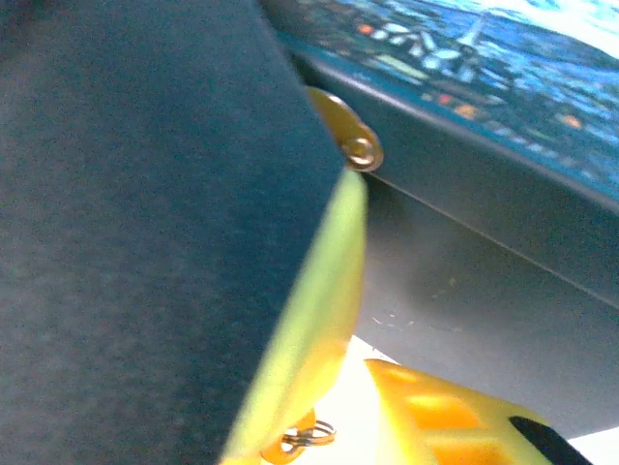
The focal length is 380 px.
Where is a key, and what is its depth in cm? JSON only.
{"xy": [353, 139], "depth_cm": 7.1}
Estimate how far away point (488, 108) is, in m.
0.065
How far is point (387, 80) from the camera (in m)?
0.066
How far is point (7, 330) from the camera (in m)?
0.025
